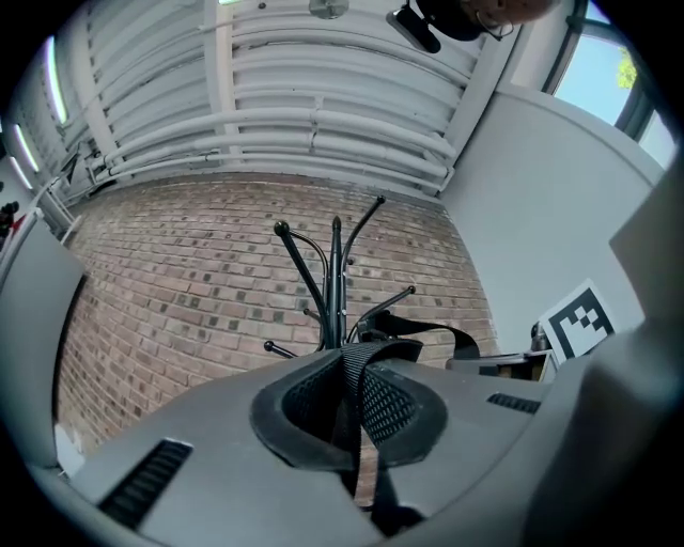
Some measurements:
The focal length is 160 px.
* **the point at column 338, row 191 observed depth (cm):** 104
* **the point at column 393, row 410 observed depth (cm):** 6
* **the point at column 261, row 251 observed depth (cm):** 69
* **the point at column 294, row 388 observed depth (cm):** 7
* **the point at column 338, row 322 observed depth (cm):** 28
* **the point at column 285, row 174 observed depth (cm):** 108
